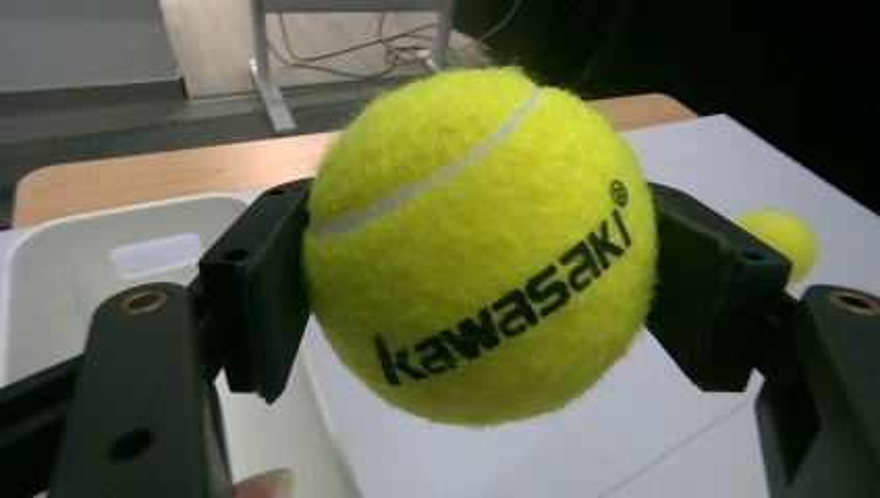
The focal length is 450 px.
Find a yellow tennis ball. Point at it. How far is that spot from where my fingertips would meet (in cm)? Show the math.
Where the fingertips would meet: at (459, 229), depth ≈ 10.8 cm
Yellow tennis ball: at (775, 225), depth ≈ 35.4 cm
Forward = object depth − fingertip depth = 35.4 − 10.8 = 24.6 cm
Right of the fingertips ≈ 26.1 cm
Down from the fingertips ≈ -1.5 cm
Distance = √(forward² + right² + down²) = √(24.6² + 26.1² + (-1.5)²) = 35.9 cm
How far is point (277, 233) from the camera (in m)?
0.08
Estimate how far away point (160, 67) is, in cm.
160.4
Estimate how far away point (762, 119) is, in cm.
112.6
